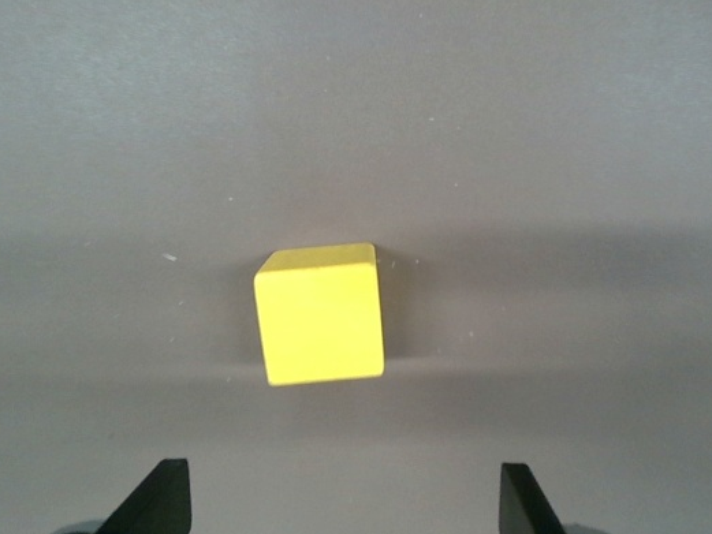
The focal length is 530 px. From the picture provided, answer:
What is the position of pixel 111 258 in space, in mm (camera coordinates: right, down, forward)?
(-120, -4, 265)

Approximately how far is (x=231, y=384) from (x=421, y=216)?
0.431ft

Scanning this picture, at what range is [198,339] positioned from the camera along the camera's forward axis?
0.27 m

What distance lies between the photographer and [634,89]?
0.24 meters

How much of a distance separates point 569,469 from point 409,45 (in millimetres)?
234

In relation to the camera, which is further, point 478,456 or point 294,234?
point 478,456

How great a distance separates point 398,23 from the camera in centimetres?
23.5

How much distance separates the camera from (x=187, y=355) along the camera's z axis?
10.84 inches

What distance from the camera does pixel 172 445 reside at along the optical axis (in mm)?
288

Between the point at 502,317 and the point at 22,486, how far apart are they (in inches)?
10.96

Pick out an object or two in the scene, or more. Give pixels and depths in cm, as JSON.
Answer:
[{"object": "block", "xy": [320, 314], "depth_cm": 21.7}]

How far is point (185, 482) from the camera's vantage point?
5.87 inches

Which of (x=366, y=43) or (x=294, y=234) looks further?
(x=294, y=234)

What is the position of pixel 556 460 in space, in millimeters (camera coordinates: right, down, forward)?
(110, 107, 280)

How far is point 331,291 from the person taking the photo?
21.5 centimetres

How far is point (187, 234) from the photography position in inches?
10.27

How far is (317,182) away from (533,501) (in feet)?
0.57

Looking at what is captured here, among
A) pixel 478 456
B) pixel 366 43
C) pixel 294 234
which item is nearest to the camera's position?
pixel 366 43
